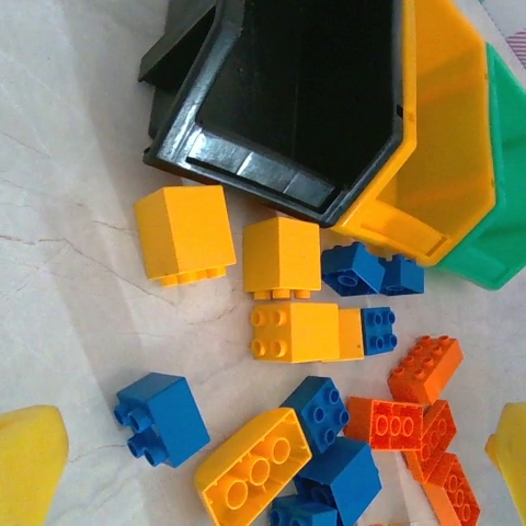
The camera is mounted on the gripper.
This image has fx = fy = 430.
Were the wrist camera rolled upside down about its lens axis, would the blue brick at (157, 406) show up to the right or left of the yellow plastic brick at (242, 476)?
right
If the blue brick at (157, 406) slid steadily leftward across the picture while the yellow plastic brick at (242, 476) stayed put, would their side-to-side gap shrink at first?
no
